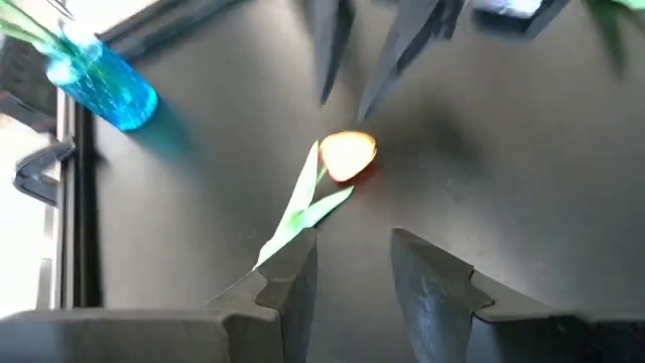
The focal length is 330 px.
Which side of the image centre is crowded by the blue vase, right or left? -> Left.
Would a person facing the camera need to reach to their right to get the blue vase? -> Yes.
